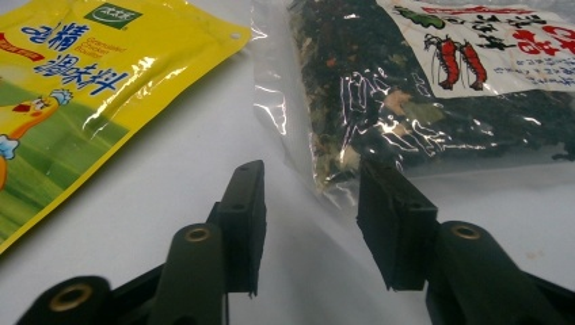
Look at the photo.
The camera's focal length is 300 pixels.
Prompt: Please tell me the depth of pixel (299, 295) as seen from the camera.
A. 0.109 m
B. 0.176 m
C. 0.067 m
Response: A. 0.109 m

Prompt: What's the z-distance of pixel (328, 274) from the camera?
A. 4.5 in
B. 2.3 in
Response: A. 4.5 in

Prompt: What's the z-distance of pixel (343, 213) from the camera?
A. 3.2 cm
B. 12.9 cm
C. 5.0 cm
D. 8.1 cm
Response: B. 12.9 cm

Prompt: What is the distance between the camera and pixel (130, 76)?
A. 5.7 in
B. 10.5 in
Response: A. 5.7 in

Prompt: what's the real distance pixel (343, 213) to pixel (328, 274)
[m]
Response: 0.027 m

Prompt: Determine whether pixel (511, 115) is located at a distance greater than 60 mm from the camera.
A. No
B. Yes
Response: B. Yes

